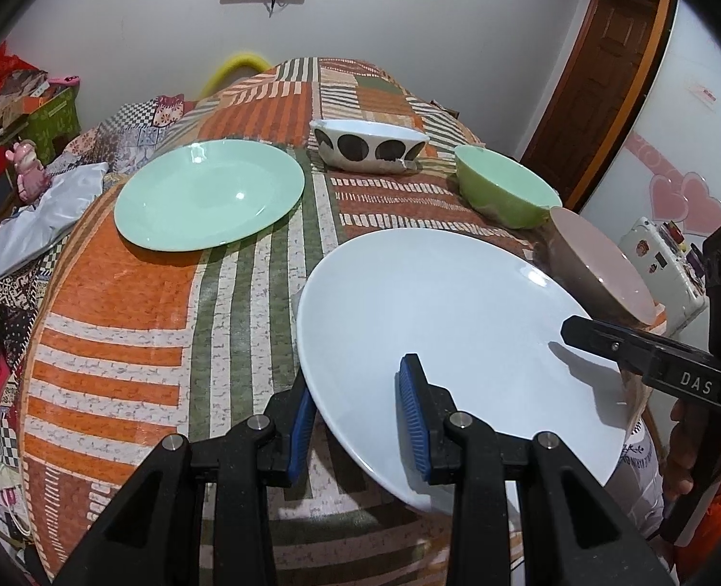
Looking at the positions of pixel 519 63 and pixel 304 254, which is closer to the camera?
pixel 304 254

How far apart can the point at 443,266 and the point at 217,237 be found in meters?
0.16

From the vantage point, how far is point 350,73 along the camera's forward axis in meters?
0.57

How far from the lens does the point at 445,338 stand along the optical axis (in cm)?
14.9

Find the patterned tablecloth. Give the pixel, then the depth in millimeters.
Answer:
(122, 318), 143 millimeters

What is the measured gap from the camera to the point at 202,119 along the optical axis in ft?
1.28

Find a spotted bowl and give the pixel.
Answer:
(371, 147)

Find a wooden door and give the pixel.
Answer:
[602, 76]

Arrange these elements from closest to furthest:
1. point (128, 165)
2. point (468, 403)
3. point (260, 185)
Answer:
1. point (468, 403)
2. point (260, 185)
3. point (128, 165)

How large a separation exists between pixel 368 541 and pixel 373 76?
82.3 cm

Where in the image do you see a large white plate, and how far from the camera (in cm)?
(456, 318), 16.0 cm

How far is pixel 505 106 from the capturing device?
166.6 cm

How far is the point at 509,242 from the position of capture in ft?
0.84

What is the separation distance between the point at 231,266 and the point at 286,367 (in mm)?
83

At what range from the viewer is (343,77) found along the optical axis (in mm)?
551

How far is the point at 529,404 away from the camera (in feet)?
0.41

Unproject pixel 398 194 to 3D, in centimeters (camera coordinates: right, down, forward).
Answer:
(3.7, -9.5, 27.4)

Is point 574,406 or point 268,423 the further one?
point 574,406

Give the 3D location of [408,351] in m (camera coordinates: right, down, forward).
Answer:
(0.023, 0.028, 0.137)

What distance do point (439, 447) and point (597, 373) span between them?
0.481 ft

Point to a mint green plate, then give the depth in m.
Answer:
(207, 196), 0.233 m

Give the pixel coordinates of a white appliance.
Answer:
(663, 269)

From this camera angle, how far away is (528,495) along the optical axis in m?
0.06
